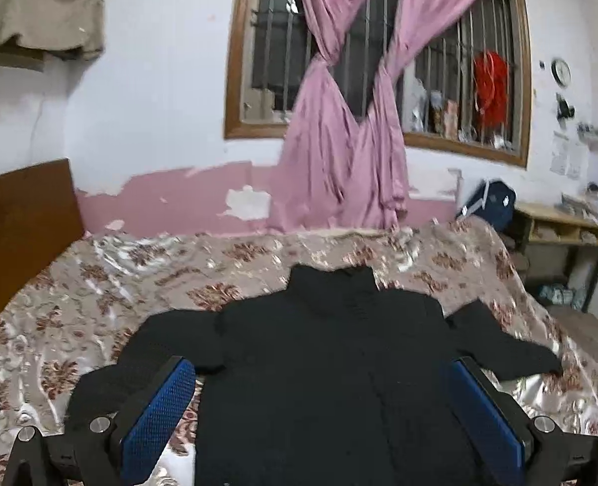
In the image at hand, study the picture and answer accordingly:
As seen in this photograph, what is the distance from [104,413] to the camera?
0.391m

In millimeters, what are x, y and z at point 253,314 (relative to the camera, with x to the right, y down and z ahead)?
(-100, 155, 651)

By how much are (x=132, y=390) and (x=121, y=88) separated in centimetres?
142.6

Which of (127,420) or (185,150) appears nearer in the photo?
(127,420)

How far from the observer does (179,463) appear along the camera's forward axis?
0.349m

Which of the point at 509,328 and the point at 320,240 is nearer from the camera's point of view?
the point at 509,328

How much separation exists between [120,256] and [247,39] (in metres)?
1.157

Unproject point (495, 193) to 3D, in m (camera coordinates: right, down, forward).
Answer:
(1.028, -0.289, 1.370)

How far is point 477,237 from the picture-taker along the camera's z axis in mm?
1255

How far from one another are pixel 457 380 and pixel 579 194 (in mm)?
2590

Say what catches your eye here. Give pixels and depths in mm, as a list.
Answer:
- black jacket [327, 404]: 428 mm
- bed [79, 303]: 855 mm

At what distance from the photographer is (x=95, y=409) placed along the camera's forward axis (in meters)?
0.397

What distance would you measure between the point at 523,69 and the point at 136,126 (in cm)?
223.0

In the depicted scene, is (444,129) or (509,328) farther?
(444,129)

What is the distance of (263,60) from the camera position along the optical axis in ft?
4.314

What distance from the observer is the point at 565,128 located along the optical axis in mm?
1427

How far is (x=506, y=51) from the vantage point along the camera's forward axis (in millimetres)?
1315

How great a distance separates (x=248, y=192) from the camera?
1457 mm
